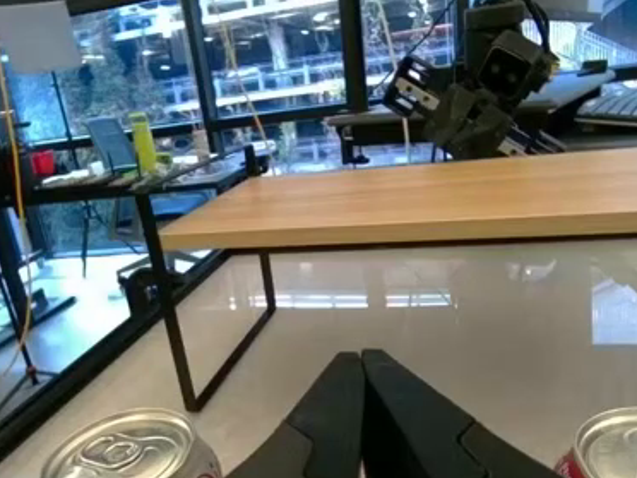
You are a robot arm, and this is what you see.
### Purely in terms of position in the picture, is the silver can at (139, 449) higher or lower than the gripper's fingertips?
Lower.

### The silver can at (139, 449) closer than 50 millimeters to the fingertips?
Nope.

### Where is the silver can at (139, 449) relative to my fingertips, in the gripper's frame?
Left: 63 millimeters, down: 65 millimeters, forward: 64 millimeters.

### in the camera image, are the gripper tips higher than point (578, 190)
Nope.

